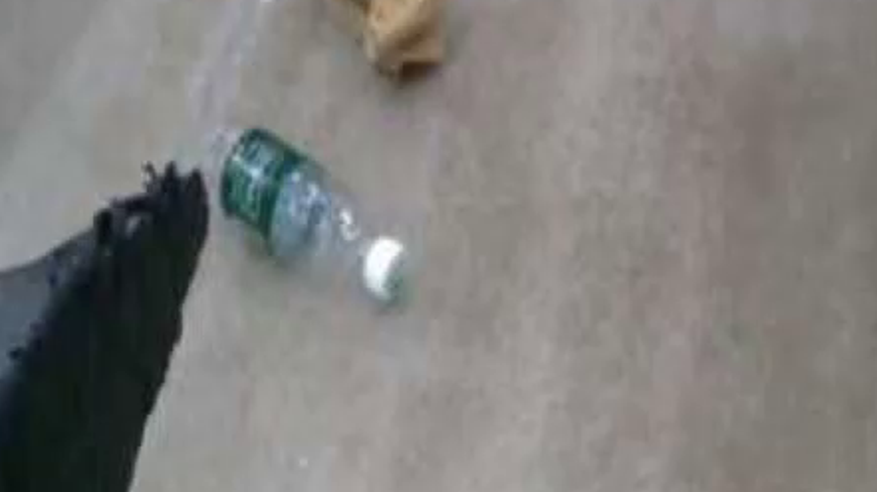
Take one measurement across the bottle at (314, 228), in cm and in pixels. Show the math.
Physical size ≈ 16.2 cm
Opposite edges: (220, 143), (395, 302)
Apparent size = sqrt((395 - 220)^2 + (302 - 143)^2) = 236 px
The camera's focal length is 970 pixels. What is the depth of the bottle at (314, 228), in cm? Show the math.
Depth = focal length * physical size / apparent size = 970 * 16.2 / 236 = 66.6 cm
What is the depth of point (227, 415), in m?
0.680
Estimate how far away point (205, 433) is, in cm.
67.5
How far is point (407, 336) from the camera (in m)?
0.692
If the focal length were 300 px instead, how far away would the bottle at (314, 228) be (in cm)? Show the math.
Depth = focal length * physical size / apparent size = 300 * 16.2 / 236 = 20.6 cm
